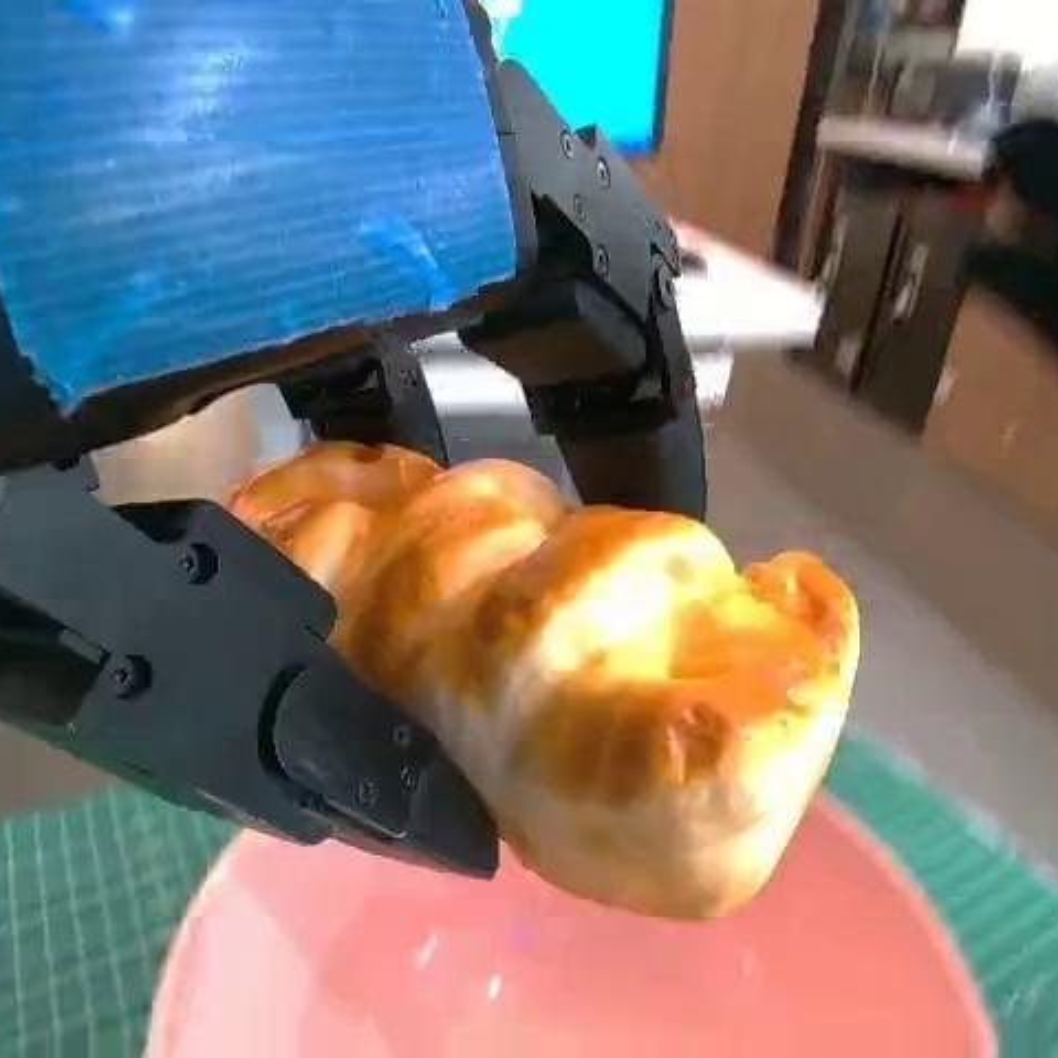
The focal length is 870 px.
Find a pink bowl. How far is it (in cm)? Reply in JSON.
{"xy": [342, 953], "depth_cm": 24.8}
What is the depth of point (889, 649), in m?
1.704
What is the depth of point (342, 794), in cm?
10.2
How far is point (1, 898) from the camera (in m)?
0.304
